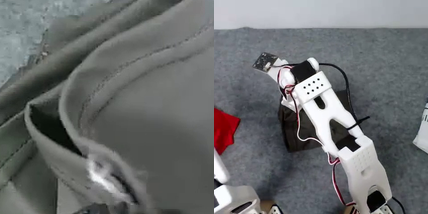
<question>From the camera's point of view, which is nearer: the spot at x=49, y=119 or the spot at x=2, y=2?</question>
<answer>Should be the spot at x=49, y=119.</answer>
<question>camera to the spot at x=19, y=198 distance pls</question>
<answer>I'd say 0.173 metres.</answer>
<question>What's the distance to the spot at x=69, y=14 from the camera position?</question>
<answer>Roughly 0.191 metres.</answer>
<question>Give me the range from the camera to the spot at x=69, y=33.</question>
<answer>0.169 metres or so.</answer>
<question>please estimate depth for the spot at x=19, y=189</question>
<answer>That's 0.174 metres.</answer>
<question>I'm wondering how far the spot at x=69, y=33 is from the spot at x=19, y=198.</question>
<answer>Close to 0.064 metres.</answer>
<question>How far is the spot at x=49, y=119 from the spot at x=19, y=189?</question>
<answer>Around 0.031 metres.</answer>
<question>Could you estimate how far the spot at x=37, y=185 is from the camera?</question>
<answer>0.174 metres from the camera.</answer>
